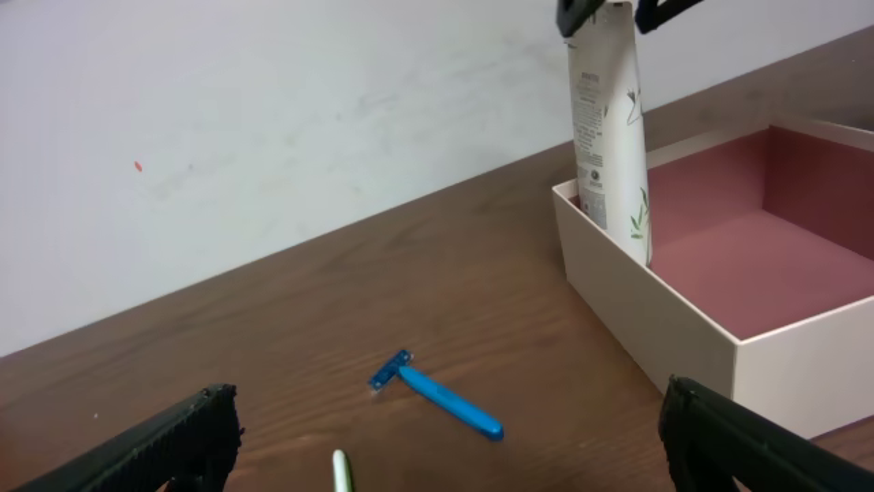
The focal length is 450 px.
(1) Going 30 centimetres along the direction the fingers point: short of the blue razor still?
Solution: nope
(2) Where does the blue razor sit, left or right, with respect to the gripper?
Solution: right
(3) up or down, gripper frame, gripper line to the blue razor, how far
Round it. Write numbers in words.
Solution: fifteen centimetres down
